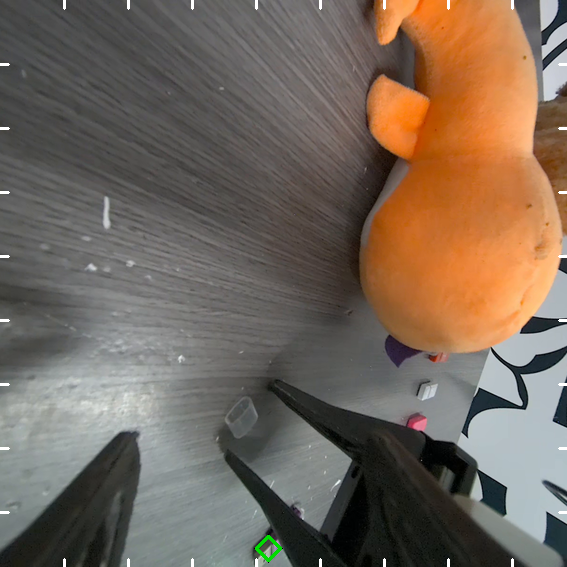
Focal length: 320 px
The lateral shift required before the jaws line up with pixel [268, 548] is 1.5 centimeters right.
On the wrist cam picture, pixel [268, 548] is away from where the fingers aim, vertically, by 17.6 centimeters down.
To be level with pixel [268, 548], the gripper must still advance 5.5 centimeters.
